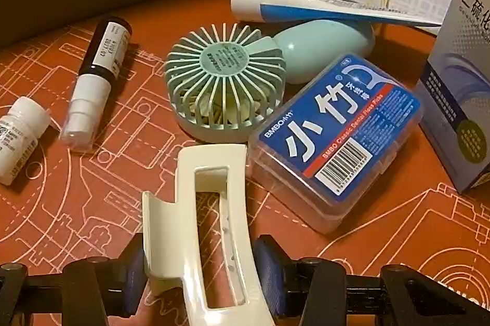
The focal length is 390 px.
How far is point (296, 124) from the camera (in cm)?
17.3
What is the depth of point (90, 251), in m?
0.18
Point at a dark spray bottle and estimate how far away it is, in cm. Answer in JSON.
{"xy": [101, 82], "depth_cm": 21.7}
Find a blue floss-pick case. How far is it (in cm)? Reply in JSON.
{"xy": [340, 134], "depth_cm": 16.8}
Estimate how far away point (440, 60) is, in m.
0.17
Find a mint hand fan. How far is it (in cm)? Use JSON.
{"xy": [225, 82], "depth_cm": 18.8}
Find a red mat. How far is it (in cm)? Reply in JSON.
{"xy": [438, 259], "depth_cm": 16.2}
